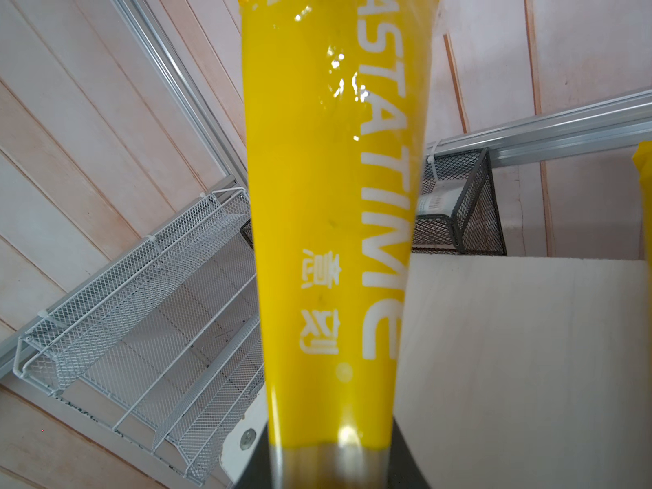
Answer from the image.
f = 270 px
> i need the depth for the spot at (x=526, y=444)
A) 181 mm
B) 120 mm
B
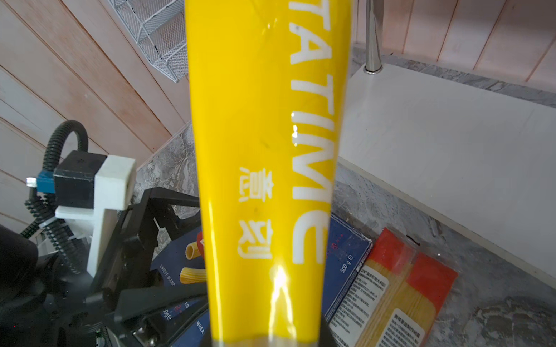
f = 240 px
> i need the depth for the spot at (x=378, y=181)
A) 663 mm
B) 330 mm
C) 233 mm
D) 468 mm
B
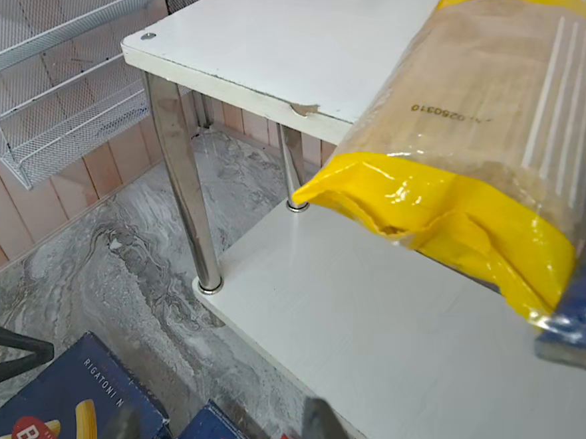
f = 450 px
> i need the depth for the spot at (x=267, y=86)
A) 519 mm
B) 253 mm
B
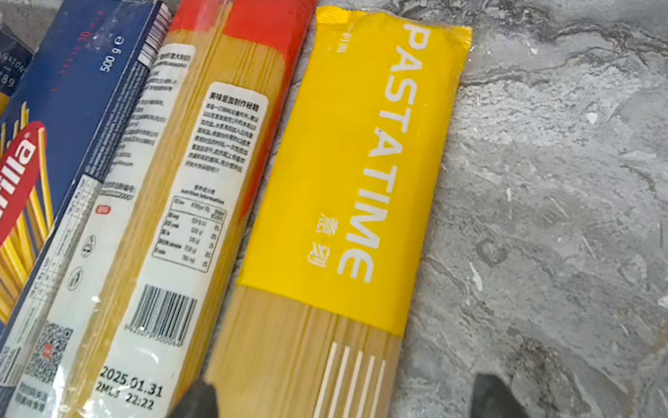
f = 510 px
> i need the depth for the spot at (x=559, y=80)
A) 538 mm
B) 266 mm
B
